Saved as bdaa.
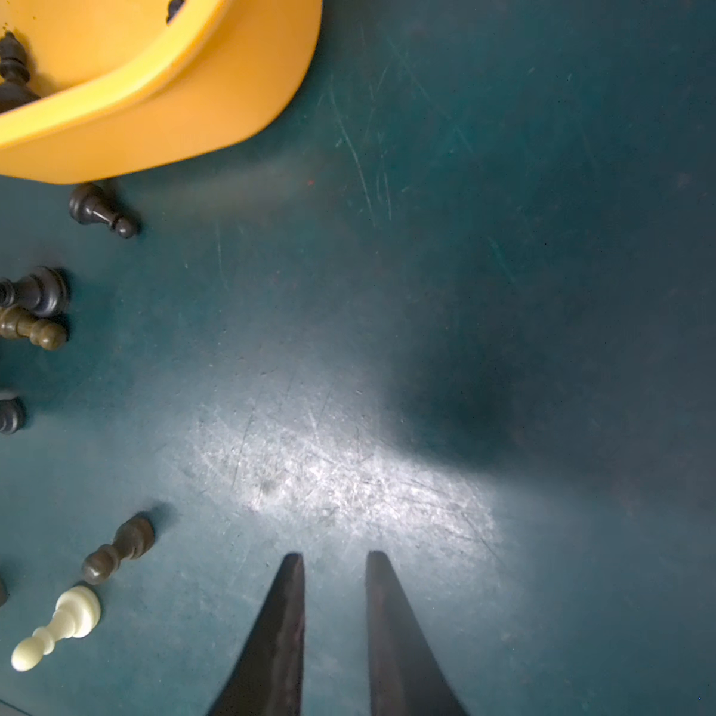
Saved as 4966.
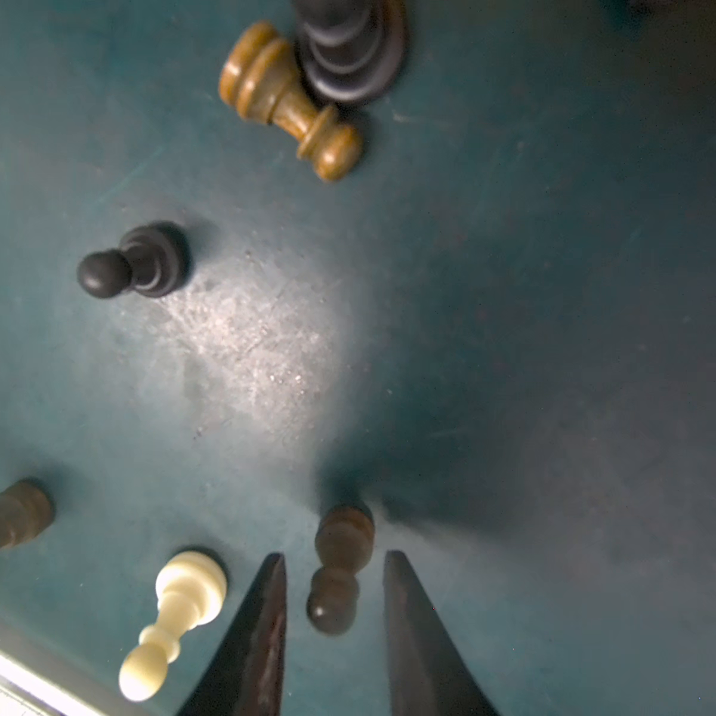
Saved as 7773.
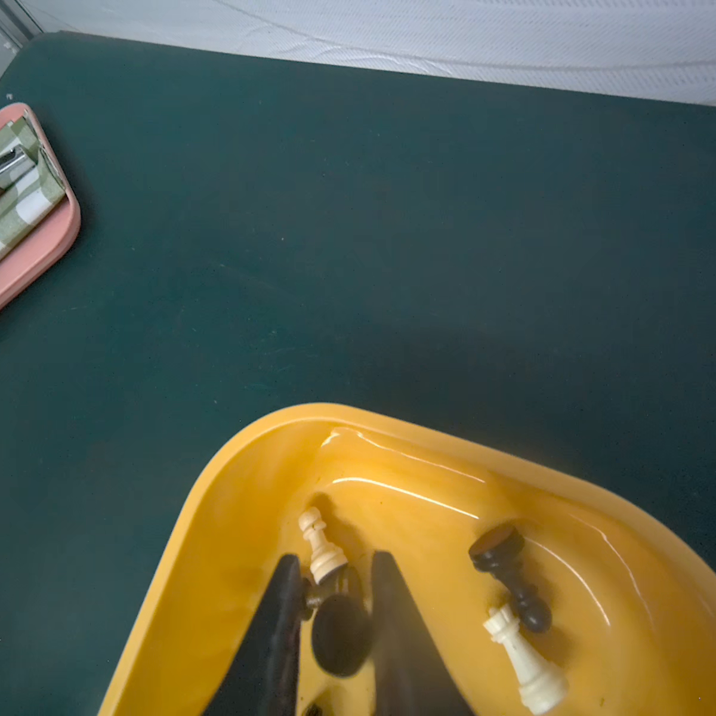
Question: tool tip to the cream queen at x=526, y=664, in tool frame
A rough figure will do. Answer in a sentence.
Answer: From the current fingertip position, the cream queen at x=526, y=664 is reached by moving 7 centimeters right, 7 centimeters down and 2 centimeters forward.

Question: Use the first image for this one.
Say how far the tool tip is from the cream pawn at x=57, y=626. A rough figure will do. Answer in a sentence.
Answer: The separation between the fingertips and the cream pawn at x=57, y=626 measures 16 centimeters.

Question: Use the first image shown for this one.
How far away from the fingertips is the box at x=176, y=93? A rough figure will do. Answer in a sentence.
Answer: The box at x=176, y=93 lies roughly 11 centimeters from the fingertips.

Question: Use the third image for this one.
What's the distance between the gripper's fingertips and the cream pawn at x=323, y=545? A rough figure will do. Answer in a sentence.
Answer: From the fingertips, the distance to the cream pawn at x=323, y=545 comes to 8 centimeters.

